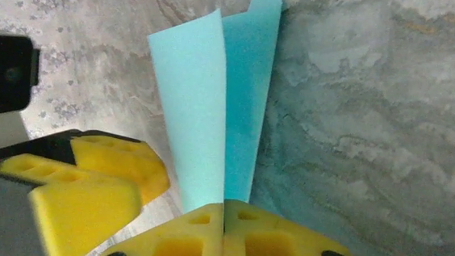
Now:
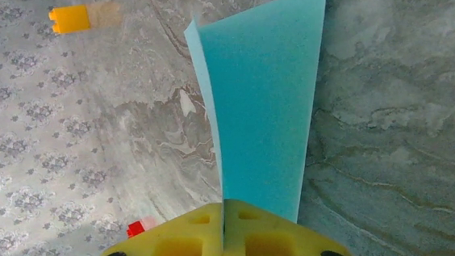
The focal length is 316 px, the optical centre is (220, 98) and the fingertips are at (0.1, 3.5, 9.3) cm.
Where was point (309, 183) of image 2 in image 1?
[264, 182]
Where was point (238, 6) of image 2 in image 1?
out of view
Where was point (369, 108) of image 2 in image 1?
[339, 131]
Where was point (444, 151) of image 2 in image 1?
[402, 198]
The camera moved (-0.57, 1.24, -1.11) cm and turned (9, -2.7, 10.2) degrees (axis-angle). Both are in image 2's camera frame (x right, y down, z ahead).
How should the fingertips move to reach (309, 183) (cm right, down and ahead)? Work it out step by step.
Same point in image 1: (264, 182)
Lens distortion: small
Corrected for the turn = (264, 182) rotated by (-9, 2.7, -10.2) degrees = (302, 227)
Parallax in y = 227 - 183 = 44 px
Pixels from centre = 227 - 98 = 129 px
Depth = (focal length * move down - pixels from centre * move ahead) / parallax = (316 * 1.24 - 129 * (-1.11)) / 44 = (391.84 - (-143.19)) / 44 = 535.03 / 44 = 12.2 cm
Right of the camera = (x - centre x) * depth / focal length = (309 - 220) * 12.2 / 316 = 3.4 cm
Down from the camera = (y - centre y) * depth / focal length = (183 - 98) * 12.2 / 316 = 3.3 cm
From the fingertips = (right, down, depth) - fingertips = (3.4, 3.3, 12.2) - (0.1, 3.5, 9.3) = (3.3, -0.2, 2.9) cm
If I closed now, would that point be between the fingertips? no
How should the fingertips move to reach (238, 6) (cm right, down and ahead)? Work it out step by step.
Same point in image 1: out of view, so can't triangulate
Depth by eye ≈ 13.0 cm
Right of the camera = (x - centre x) * depth / focal length = (238 - 220) * 13.0 / 316 = 0.7 cm
Down from the camera = (y - centre y) * depth / focal length = (6 - 98) * 13.0 / 316 = -3.8 cm
From the fingertips = (right, down, depth) - fingertips = (0.7, -3.8, 13.0) - (0.1, 3.5, 9.3) = (0.6, -7.3, 3.7) cm
If I closed now, would that point be between the fingertips? no
